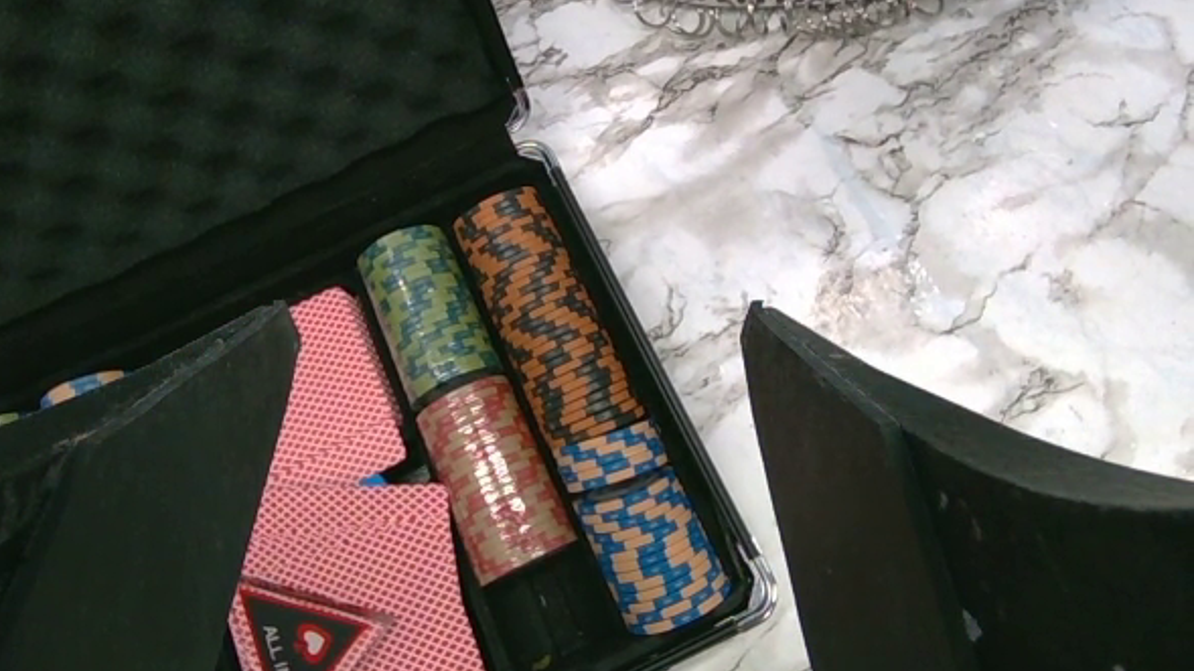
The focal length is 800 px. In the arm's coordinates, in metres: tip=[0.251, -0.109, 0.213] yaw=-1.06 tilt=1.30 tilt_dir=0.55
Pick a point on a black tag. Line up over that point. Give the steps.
Black tag: at (305, 643)
Spot straight below the gripper: (587, 450)
Offset right in the image ≈ -0.109 m
Offset up in the image ≈ -0.065 m
Image right, in the arm's axes = (cos(yaw), sin(yaw)) = (cos(-1.06), sin(-1.06)) = (0.489, -0.872)
Image up, in the arm's axes = (-sin(yaw), cos(yaw)) = (0.872, 0.489)
Move = offset right * image right + offset up * image up = -0.109 * (0.489, -0.872) + (-0.065) * (0.872, 0.489) = (-0.110, 0.063) m
New position = tip + move = (0.251, -0.109) + (-0.110, 0.063) = (0.141, -0.046) m
Length of the move = sqrt((-0.110)^2 + 0.063^2) = 0.127 m
Already lined up (within 0.02 m)? 0.127 >= 0.02, so no
